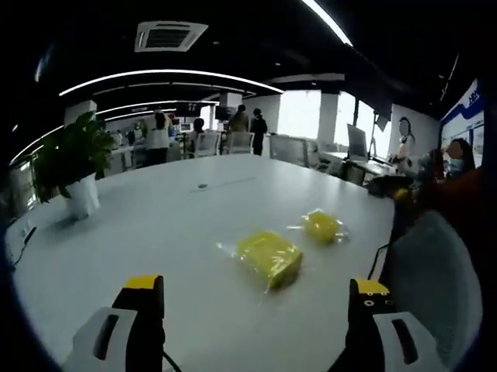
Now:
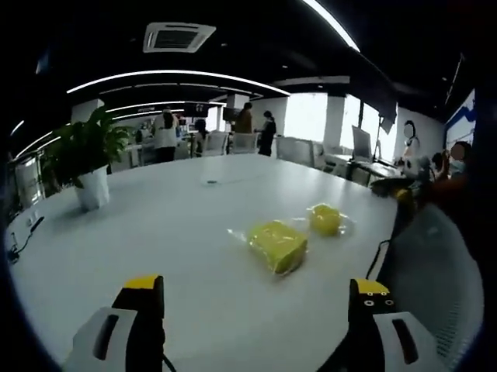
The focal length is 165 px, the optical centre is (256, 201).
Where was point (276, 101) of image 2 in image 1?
[269, 98]
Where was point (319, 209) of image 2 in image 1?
[315, 217]
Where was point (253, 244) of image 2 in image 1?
[244, 259]
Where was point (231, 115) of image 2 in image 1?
[224, 113]
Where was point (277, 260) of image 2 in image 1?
[271, 277]
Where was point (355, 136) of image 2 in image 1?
[350, 134]
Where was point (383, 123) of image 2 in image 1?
[378, 121]
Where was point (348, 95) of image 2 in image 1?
[342, 92]
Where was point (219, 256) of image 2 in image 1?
[210, 271]
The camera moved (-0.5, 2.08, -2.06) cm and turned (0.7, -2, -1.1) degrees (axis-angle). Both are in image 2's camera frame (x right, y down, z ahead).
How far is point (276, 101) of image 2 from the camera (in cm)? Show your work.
In image 1: (269, 98)
Lens distortion: too large to triangulate
Depth by eye ~ 463.8 cm
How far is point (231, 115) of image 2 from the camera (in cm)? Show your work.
In image 1: (224, 113)
Lens distortion: too large to triangulate
Depth by eye ~ 310.5 cm
